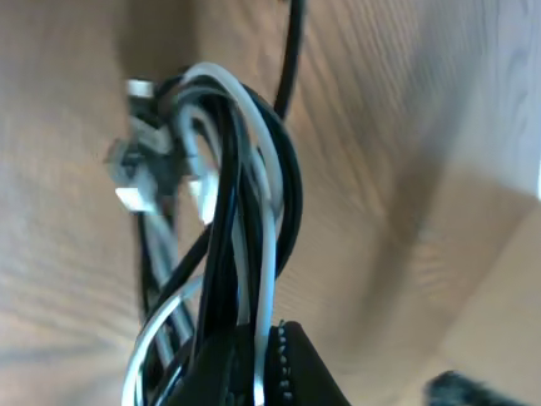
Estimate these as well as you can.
Prompt: So is the spot at (321, 332) further from the camera than 22 centimetres, would you say? Format: JSON
Response: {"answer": true}

Prompt: So is the spot at (51, 392) further from the camera than 33 centimetres, would you say? Format: JSON
Response: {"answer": false}

Prompt: So is the spot at (283, 40) further from the camera than 44 centimetres, would you say? Format: JSON
Response: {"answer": false}

Prompt: So is the spot at (56, 327) further from the camera than 10 centimetres, would you say? Format: JSON
Response: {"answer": true}

Prompt: So is the spot at (74, 360) further from the camera than 13 centimetres, would you say? Format: JSON
Response: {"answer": true}

Prompt: So is the spot at (102, 283) further from the camera than 30 centimetres, would you say? Format: JSON
Response: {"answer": false}

Prompt: What's the camera depth reading for the spot at (296, 142) in centimeters? Format: JSON
Response: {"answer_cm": 28.2}

